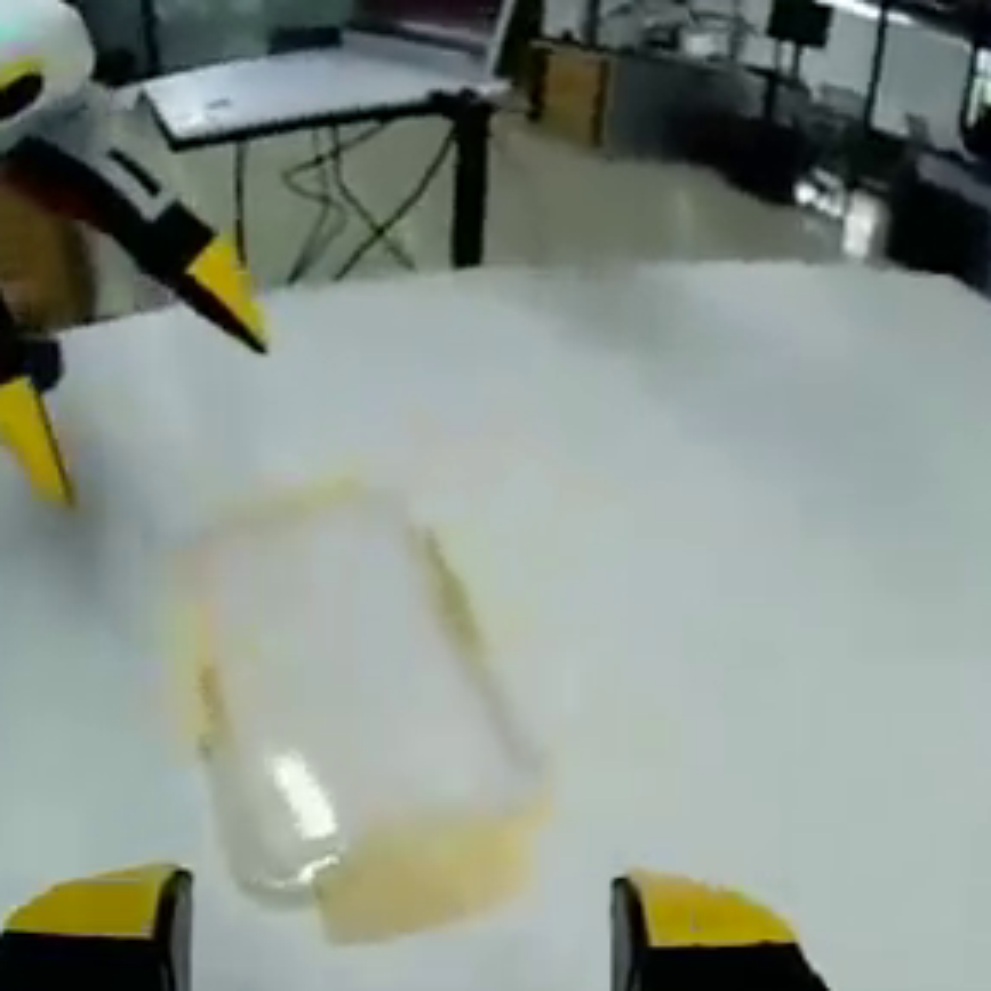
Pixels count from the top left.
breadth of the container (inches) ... 4
